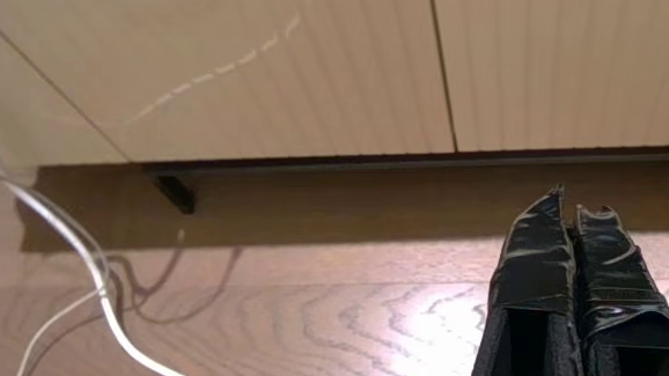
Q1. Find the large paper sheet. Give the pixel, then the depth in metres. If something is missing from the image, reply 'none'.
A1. none

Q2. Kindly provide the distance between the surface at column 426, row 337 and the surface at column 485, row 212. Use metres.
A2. 0.154

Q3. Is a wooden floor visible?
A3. yes

